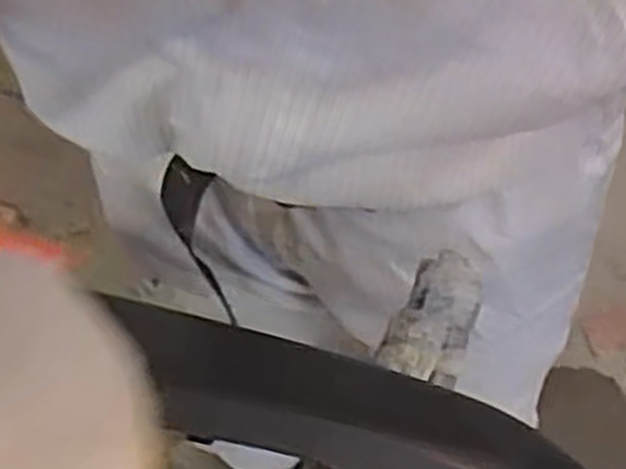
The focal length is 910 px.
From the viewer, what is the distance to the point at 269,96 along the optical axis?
41.1cm

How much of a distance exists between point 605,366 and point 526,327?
33.66 inches

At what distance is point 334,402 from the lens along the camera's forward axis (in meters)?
0.339

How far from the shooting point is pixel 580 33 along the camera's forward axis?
33.3 cm

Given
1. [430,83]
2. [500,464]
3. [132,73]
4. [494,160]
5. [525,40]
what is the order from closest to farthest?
[500,464] < [525,40] < [430,83] < [132,73] < [494,160]

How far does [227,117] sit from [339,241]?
15.3cm

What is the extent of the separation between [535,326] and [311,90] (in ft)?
1.205

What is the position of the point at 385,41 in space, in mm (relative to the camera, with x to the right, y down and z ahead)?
(29, -77, 363)

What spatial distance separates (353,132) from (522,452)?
17.6 cm

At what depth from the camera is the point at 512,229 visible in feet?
1.877

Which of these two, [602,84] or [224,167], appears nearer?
[602,84]

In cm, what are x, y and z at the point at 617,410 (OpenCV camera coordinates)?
(49.1, 28.8, 143.0)

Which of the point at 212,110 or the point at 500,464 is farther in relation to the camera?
the point at 212,110

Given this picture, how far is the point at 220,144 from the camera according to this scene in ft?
1.455

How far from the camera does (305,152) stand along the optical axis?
433 millimetres

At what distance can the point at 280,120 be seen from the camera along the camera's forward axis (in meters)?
0.421

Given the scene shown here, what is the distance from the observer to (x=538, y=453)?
303mm

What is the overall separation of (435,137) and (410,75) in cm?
4.4

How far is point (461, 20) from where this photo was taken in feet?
1.124

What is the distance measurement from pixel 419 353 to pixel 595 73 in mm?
175

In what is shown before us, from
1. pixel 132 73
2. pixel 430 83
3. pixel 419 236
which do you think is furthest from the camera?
pixel 419 236

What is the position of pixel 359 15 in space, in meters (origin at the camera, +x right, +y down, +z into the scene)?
(0.018, -0.083, 0.349)

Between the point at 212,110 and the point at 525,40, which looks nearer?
the point at 525,40
